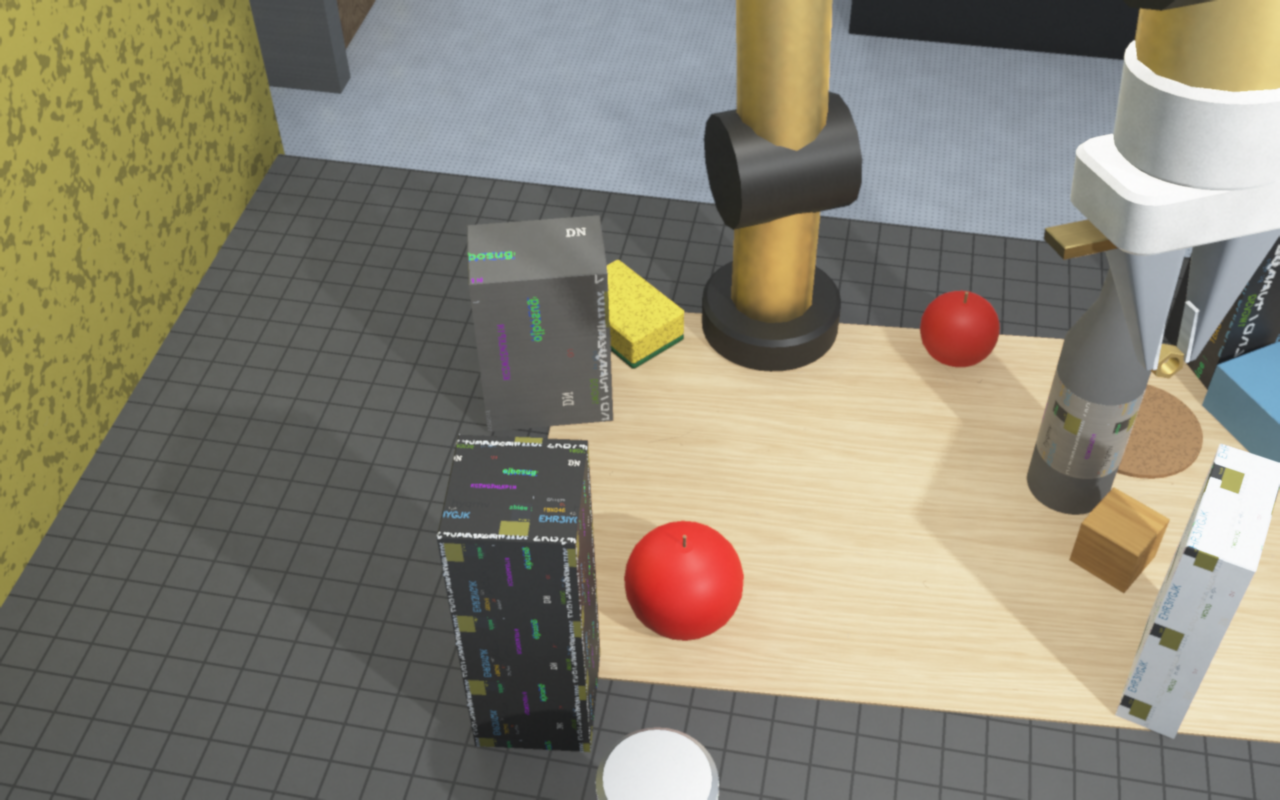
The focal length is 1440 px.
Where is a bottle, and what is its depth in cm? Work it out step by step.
Location: (1088, 410)
Opposite edges: (1052, 381), (1139, 406)
Span in pixels = √((1139 − 1052)² + (406 − 381)²) = 91 px
Actual span ≈ 5.9 cm
Distance from the camera = focal length × actual span ÷ span in pixels = 1440 × 5.9 ÷ 91 = 93.4 cm
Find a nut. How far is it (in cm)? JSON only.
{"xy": [1171, 364], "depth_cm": 62.9}
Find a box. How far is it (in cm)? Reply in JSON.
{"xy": [523, 589], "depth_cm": 79.3}
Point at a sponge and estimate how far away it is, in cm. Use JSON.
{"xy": [640, 317], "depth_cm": 114.7}
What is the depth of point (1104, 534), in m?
0.977
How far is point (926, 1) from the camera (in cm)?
292.2
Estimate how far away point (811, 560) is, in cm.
101.9
